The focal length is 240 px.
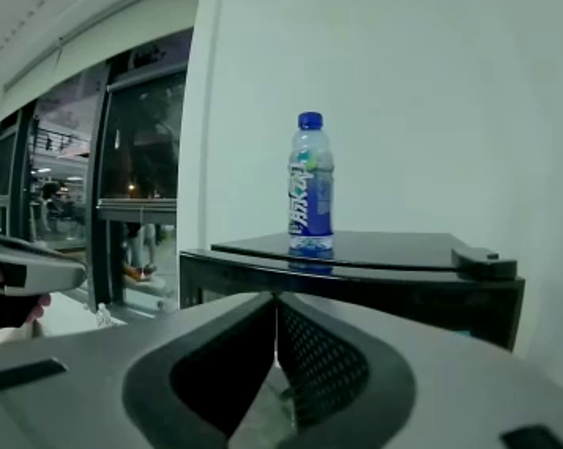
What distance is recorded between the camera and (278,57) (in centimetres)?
67.9

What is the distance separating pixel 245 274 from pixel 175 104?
124.9cm

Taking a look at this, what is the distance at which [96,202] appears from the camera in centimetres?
127.7

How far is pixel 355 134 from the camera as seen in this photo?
635 mm

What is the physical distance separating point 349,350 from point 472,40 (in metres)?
0.95

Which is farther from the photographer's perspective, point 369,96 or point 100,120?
point 100,120

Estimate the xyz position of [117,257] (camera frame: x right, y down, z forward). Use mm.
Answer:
(-1086, 256, 1428)

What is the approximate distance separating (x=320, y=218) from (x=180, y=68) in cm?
124.3

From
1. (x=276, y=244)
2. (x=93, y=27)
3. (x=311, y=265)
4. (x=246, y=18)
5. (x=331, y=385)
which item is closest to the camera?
(x=331, y=385)

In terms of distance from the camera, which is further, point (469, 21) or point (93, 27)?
point (93, 27)

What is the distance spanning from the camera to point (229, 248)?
351 millimetres

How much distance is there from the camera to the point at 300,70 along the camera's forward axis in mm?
662

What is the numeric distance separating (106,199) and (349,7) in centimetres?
161.0

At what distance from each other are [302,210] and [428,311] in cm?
20.3

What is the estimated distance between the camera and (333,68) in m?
0.63

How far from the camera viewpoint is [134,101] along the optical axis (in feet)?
3.98

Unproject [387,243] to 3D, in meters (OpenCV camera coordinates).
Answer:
(0.181, 0.036, 0.396)

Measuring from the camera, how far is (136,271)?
1467 mm

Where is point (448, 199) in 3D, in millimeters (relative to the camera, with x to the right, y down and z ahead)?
(461, -54, 578)

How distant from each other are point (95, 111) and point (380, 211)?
5.822 feet

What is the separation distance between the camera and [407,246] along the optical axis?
359mm

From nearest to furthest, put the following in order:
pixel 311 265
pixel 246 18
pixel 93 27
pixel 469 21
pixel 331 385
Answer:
pixel 331 385
pixel 311 265
pixel 469 21
pixel 246 18
pixel 93 27

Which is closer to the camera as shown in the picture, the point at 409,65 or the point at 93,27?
the point at 409,65
